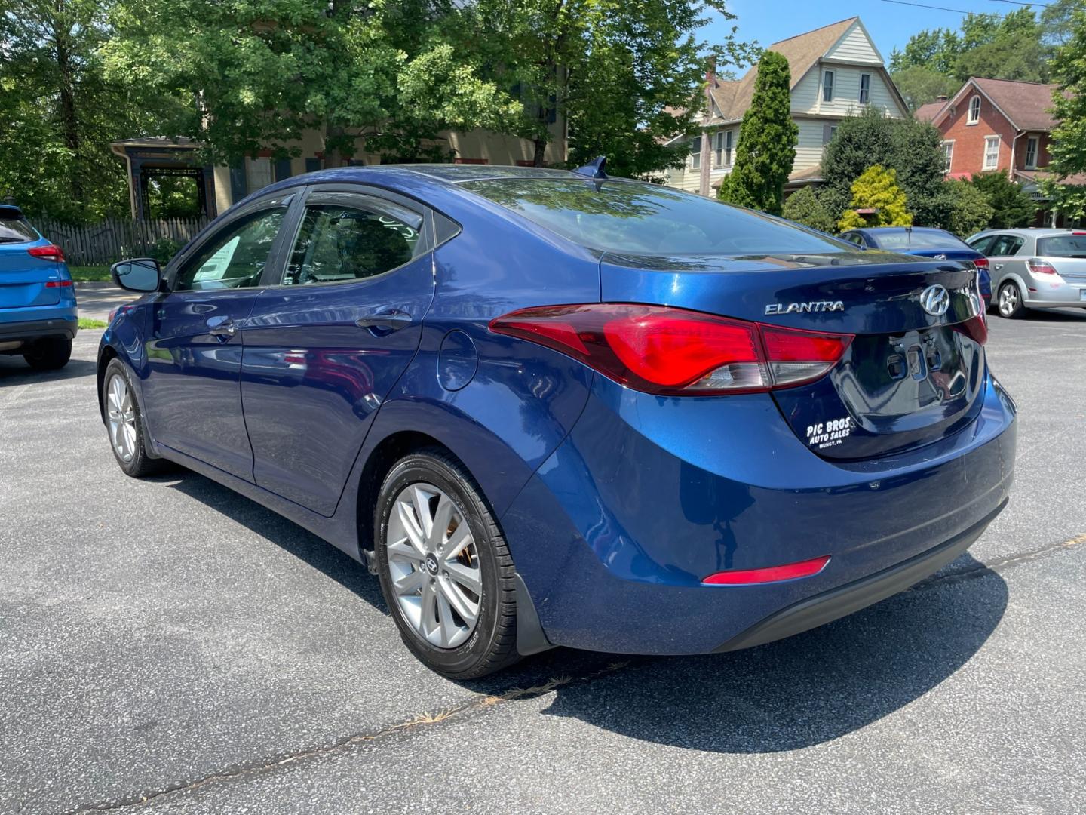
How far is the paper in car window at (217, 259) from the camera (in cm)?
414.5
